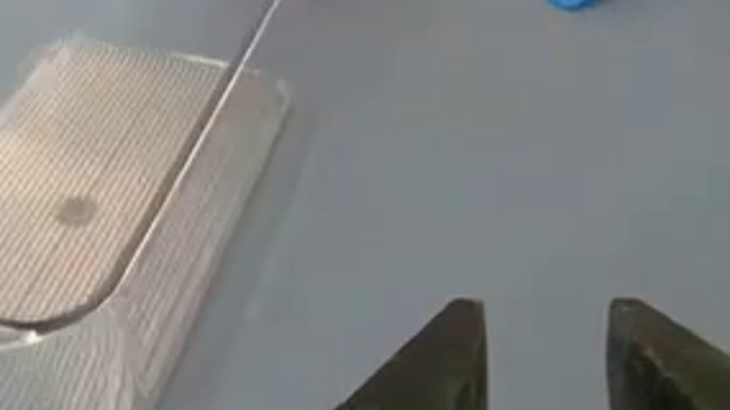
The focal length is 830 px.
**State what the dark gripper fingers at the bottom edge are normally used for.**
Grasping and holding objects

**At what distance from the camera does the surface at (697, 126) appear (inches)? Format: JSON**
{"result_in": 17.0}

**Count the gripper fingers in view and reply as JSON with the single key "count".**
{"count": 2}

**how far is the surface at (697, 126) from the point @ (262, 3) in real life
Answer in inches. Format: JSON**
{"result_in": 10.0}

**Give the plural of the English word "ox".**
Oxen

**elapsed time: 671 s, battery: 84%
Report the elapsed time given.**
671 s

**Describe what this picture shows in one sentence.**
A pair of dark gripper fingers points over a plain grey surface, with a ribbed, see-through-looking object on the left and a bit of something blue at the top edge.

